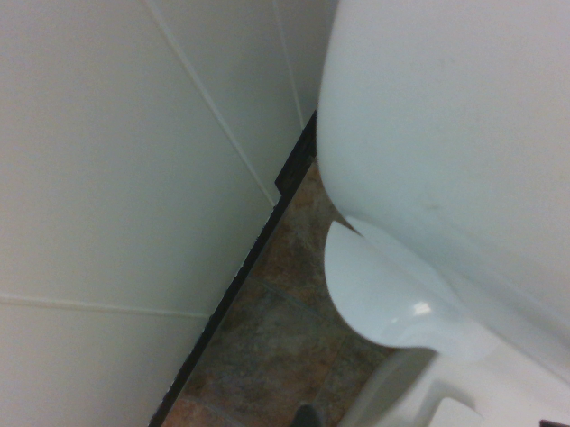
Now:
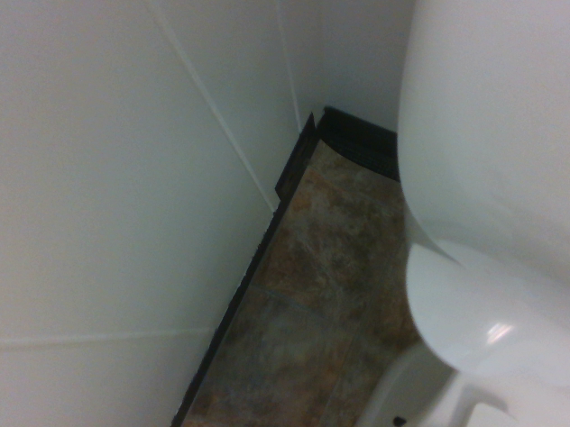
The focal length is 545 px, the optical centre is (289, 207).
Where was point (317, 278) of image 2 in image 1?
[315, 274]
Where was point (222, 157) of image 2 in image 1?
[216, 147]
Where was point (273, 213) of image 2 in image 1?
[273, 208]
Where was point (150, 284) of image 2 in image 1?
[140, 261]
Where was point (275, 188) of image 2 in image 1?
[275, 183]
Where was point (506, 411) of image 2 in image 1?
[473, 408]
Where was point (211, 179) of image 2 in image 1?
[205, 167]
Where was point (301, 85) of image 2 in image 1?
[303, 83]
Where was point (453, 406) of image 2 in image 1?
[421, 398]
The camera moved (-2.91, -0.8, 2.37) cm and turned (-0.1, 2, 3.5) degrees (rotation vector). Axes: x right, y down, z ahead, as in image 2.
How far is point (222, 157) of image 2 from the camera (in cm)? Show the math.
Same point in image 1: (216, 147)
Lens distortion: small
With the camera's turn undone = (216, 147) rotated by (0.1, -2, -3.5) degrees = (193, 151)
Disparity in x = 193 - 222 = -29 px
Pixels from centre = 193 - 289 = -96 px
Depth = (focal length · move right - pixels from centre · move ahead) / disparity = (545 · (-2.91) - (-96) · 2.37) / (-29) = (-1585.95 - (-227.52)) / (-29) = -1358.43 / (-29) = 46.8 cm
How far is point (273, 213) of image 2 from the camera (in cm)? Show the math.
Same point in image 1: (273, 208)
Lens distortion: small
With the camera's turn undone = (273, 208) rotated by (0.1, -2, -3.5) degrees = (254, 209)
Disparity in x = 254 - 273 = -19 px
Pixels from centre = 254 - 289 = -35 px
Depth = (focal length · move right - pixels from centre · move ahead) / disparity = (545 · (-2.91) - (-35) · 2.37) / (-19) = (-1585.95 - (-82.95)) / (-19) = -1503 / (-19) = 79.1 cm
